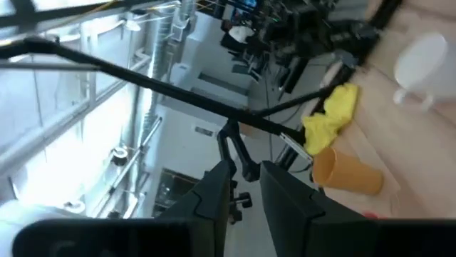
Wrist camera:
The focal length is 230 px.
From the current fingertip position, the white mug is reached by moving 304 mm right, 20 mm up and 279 mm forward.
The in-plane displacement between the gripper axis and the yellow cup amounts to 214 mm right and 181 mm down.
The approach depth from the fingertips to the yellow cup is about 300 mm.
